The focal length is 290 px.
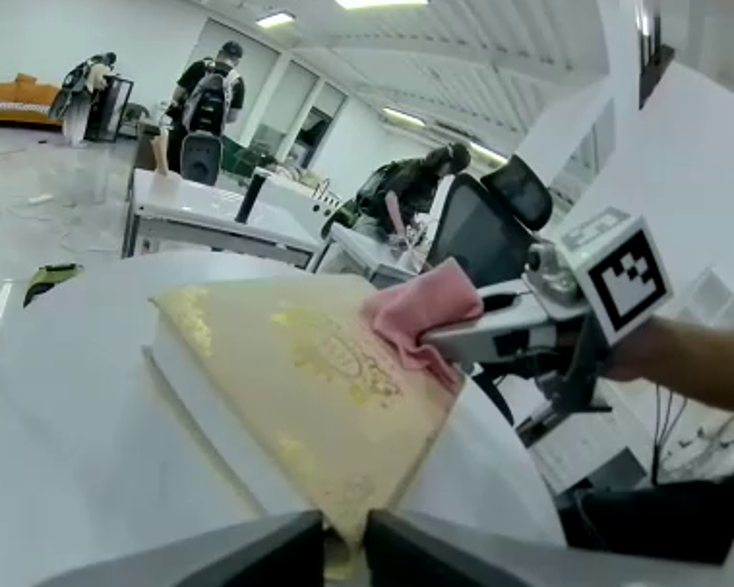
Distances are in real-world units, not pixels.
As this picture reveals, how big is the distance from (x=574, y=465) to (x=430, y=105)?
18.054 feet

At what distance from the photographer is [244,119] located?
212.11 inches

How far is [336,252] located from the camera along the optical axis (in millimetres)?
1833

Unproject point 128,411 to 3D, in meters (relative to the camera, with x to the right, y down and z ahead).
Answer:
(-0.120, 0.053, 0.111)

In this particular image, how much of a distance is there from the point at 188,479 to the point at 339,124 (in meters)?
6.801

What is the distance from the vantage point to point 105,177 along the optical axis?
2.648 m

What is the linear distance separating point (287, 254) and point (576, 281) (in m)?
1.103

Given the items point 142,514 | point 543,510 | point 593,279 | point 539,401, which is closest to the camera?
point 142,514

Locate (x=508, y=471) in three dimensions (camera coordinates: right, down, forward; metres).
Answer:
(0.162, 0.188, 0.268)

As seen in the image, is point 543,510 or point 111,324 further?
point 543,510

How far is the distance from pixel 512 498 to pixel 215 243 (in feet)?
3.442

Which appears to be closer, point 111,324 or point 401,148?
point 111,324

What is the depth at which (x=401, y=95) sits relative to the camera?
522.3 centimetres

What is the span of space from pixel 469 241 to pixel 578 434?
1599 millimetres

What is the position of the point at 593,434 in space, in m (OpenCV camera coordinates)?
(1.560, 0.858, 1.557)

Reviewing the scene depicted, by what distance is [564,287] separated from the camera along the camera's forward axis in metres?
0.200

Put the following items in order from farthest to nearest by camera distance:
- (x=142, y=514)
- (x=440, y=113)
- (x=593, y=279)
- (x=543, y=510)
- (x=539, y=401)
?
(x=440, y=113) > (x=539, y=401) > (x=543, y=510) > (x=593, y=279) > (x=142, y=514)

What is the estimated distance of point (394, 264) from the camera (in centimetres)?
170.0

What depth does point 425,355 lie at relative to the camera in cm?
24.0

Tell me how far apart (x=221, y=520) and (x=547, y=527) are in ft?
1.070

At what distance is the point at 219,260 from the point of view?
11.63 inches

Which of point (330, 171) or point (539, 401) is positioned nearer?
point (539, 401)

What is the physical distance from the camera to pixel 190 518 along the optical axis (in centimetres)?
8.6
